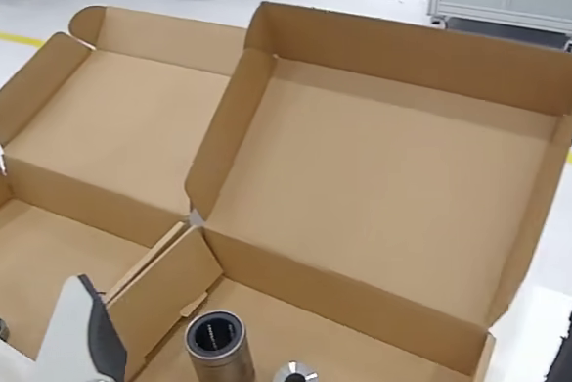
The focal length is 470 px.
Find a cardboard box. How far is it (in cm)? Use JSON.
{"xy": [374, 176], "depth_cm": 44.8}
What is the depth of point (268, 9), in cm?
45.8
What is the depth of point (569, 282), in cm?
134.8
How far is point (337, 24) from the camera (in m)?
0.44
